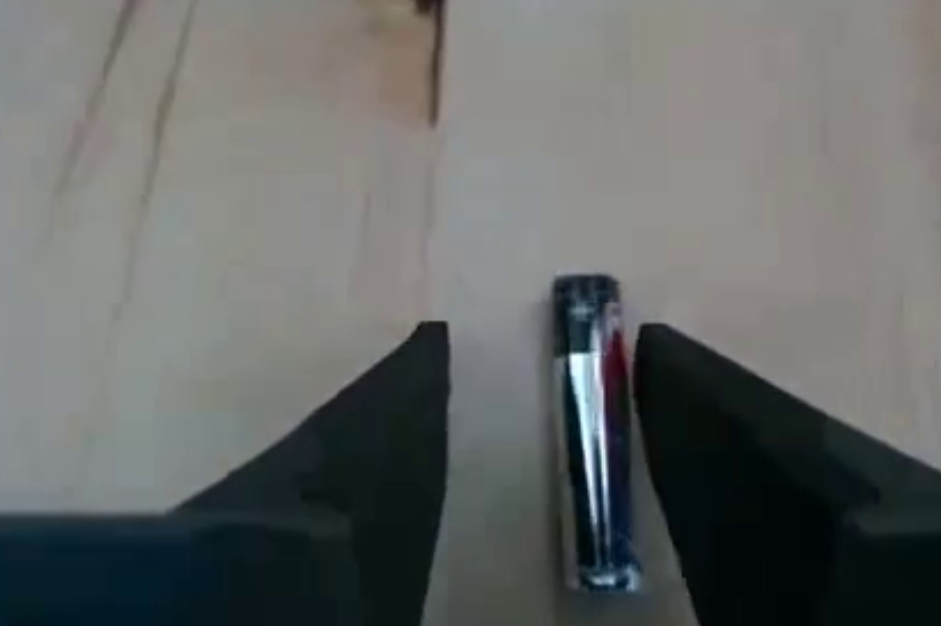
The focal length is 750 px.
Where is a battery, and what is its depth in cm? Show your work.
Position in the image: (593, 427)
Edge pixels: (584, 273), (604, 589)
Size in the image = √((604 - 584)² + (589 - 273)²) = 317 px
True size ≈ 3.8 cm
Distance = focal length · true size / size in the image = 750 · 3.8 / 317 = 9.0 cm
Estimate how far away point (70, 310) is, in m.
0.086
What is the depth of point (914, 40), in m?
0.124
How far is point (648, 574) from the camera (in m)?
0.088
